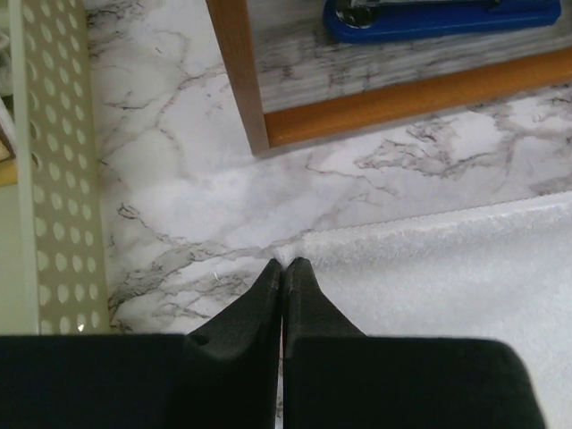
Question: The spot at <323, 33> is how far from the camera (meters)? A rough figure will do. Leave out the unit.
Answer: 0.26

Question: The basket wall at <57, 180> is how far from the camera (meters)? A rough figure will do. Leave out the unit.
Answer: 0.19

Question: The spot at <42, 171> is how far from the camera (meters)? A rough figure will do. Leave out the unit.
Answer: 0.18

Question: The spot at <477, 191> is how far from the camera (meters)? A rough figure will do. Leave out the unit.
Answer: 0.25

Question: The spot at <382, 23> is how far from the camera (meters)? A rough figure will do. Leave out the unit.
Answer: 0.24

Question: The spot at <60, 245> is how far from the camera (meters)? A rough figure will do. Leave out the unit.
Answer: 0.19

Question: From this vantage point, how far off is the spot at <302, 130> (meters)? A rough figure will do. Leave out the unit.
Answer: 0.23

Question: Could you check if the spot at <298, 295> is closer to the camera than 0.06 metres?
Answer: no

